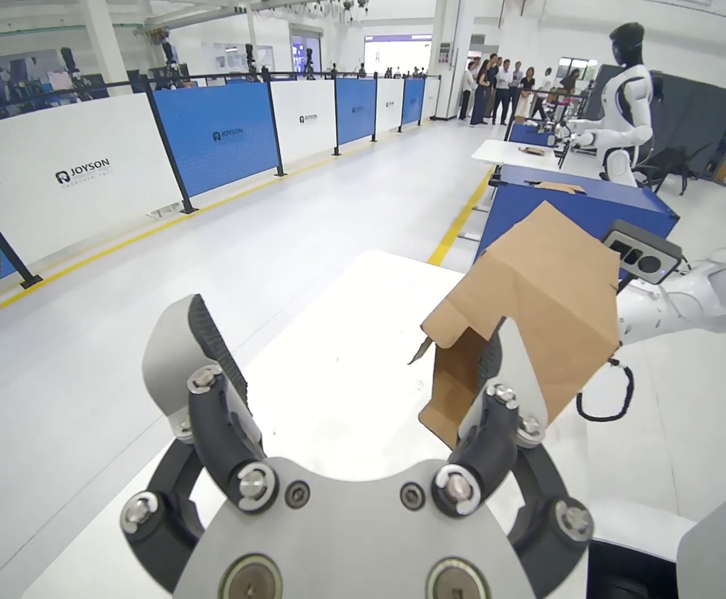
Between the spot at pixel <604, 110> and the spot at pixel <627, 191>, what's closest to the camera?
the spot at pixel <627, 191>
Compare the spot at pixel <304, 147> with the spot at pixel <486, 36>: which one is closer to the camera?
the spot at pixel <304, 147>
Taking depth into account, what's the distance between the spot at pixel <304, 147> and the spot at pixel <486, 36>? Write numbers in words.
nineteen feet
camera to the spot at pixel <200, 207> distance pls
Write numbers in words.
nine feet
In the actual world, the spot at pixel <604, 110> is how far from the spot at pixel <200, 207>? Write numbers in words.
twelve feet
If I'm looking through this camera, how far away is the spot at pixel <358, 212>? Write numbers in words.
nine feet
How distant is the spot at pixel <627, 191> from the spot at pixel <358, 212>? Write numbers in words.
seven feet
